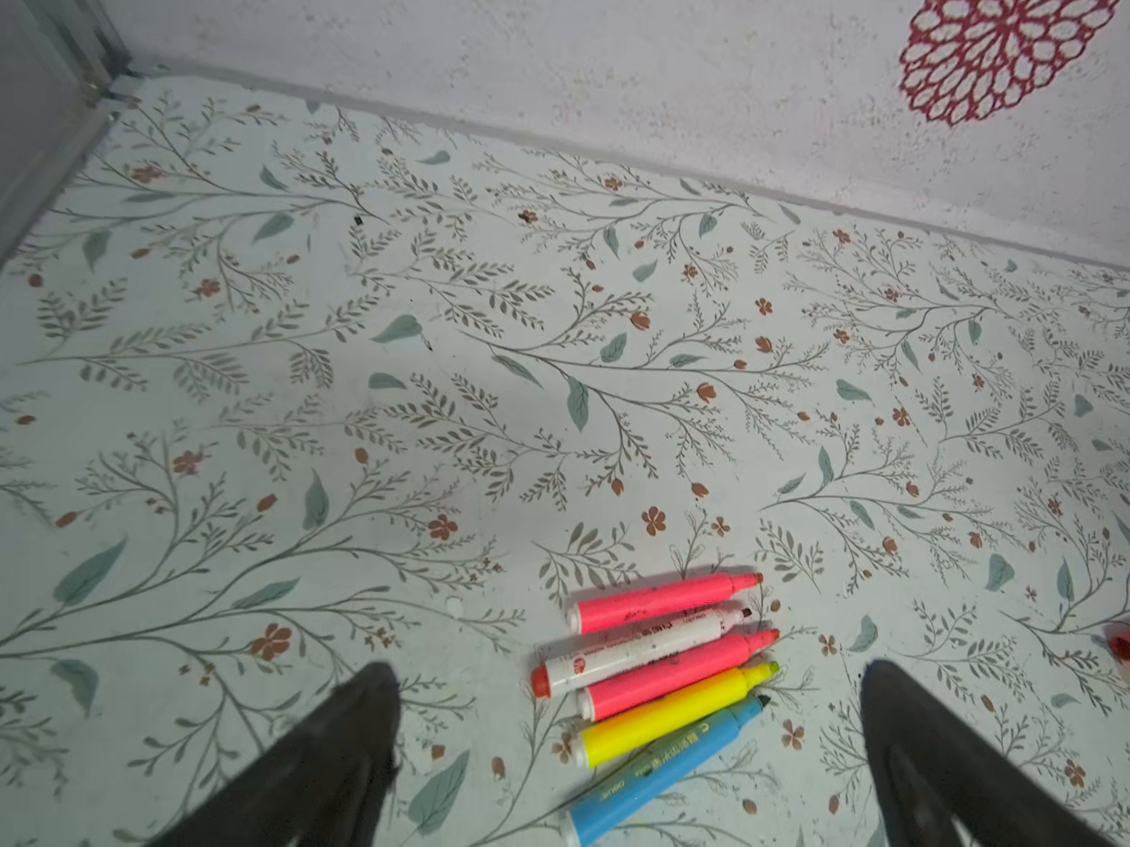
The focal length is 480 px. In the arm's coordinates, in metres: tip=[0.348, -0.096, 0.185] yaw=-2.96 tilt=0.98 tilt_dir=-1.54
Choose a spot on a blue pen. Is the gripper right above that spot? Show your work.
Blue pen: at (682, 750)
Going straight down, the gripper lands at: (555, 691)
Error right in the image ≈ 0.068 m
Error up in the image ≈ -0.025 m
Image right, in the arm's axes = (cos(yaw), sin(yaw)) = (cos(-2.96), sin(-2.96)) = (-0.984, -0.181)
Image up, in the arm's axes = (-sin(yaw), cos(yaw)) = (0.181, -0.984)
Move = error right × image right + error up × image up = 0.068 × (-0.984, -0.181) + (-0.025) × (0.181, -0.984) = (-0.071, 0.012) m
Target = tip + move = (0.348, -0.096) + (-0.071, 0.012) = (0.277, -0.084) m
Length of the move = √((-0.071)² + 0.012²) = 0.072 m
Lined up (within 0.02 m)? 0.072 ≥ 0.02, so no
